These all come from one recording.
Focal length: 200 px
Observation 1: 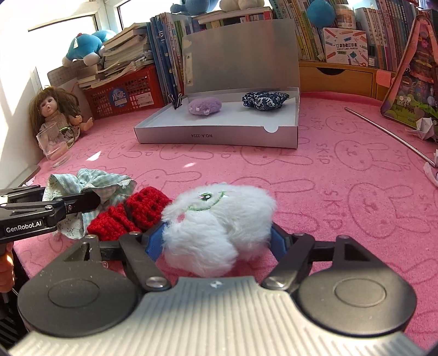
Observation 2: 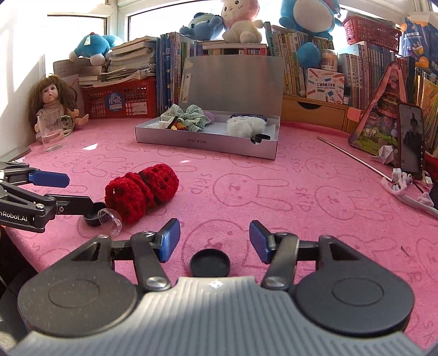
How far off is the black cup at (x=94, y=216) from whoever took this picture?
Estimated at 0.193 m.
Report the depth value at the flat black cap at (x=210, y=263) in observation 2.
It's 0.162 m away.
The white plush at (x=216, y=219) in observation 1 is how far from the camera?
Close to 0.119 m.
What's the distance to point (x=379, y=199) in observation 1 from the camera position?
Approximately 0.169 m.
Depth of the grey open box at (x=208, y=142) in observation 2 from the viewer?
0.375 m or so.
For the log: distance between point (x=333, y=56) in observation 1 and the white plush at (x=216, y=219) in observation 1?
That's roughly 0.508 m.
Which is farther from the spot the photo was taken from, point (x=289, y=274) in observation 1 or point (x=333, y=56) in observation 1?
Point (x=333, y=56) in observation 1, by depth.
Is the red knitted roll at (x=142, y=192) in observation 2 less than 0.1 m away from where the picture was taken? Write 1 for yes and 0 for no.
0
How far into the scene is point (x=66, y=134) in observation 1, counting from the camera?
Maybe 0.507 m.
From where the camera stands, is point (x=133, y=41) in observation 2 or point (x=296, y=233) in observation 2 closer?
The nearer one is point (x=296, y=233) in observation 2.
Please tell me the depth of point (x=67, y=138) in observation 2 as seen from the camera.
Maybe 0.505 m.
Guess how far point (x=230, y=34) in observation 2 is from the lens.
I'd say 0.563 m.
